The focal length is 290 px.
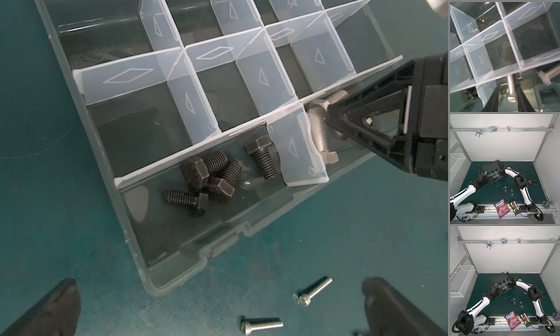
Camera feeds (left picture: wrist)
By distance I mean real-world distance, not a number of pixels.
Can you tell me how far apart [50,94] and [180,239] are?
13.9 centimetres

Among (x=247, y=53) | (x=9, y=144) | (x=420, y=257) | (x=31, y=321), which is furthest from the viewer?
(x=420, y=257)

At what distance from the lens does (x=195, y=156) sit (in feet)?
0.762

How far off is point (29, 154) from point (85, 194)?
44 millimetres

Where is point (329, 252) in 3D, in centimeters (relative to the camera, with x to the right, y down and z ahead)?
(9.5, 7.0, 27.3)

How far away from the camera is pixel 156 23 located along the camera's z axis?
0.717 feet

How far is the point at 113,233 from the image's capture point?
21.1 cm

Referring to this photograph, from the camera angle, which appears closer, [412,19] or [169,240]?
[169,240]

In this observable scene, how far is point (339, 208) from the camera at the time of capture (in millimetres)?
286

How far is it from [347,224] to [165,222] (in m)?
0.174

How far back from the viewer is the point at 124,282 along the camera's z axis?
20.9cm

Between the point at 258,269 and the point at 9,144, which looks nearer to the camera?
the point at 9,144

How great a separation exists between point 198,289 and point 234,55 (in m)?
0.182

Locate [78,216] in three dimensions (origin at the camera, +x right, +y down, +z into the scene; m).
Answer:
(-0.101, 0.030, 0.204)

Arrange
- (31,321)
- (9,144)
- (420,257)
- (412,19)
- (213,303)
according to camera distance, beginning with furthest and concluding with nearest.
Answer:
(412,19) → (420,257) → (213,303) → (9,144) → (31,321)

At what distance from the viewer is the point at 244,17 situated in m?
0.236

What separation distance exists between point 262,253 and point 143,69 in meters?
0.166

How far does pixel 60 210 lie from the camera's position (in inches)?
7.90

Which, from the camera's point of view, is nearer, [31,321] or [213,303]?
[31,321]

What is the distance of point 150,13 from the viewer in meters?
0.219

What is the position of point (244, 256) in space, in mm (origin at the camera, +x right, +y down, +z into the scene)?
(16, 65, 243)

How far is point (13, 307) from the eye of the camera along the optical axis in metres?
0.184

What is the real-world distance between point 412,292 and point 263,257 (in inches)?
6.54
